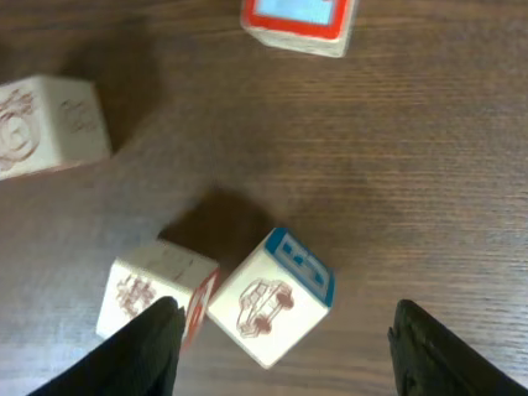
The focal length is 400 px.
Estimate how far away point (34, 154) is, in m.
0.136
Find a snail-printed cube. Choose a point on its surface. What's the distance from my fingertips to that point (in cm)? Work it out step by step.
Where the fingertips would meet: pixel (283, 319), depth ≈ 9.5 cm
Snail-printed cube: pixel (36, 115), depth ≈ 13.4 cm
Ahead = object depth − fingertip depth = 13.4 − 9.5 = 3.9 cm
Right of the fingertips ≈ -8.3 cm
Down from the fingertips ≈ -5.4 cm
Straight-line distance = √(ahead² + right² + down²) = √(3.9² + (-8.3)² + (-5.4)²) = 10.6 cm
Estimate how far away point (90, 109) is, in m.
0.156
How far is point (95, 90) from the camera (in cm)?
16.2
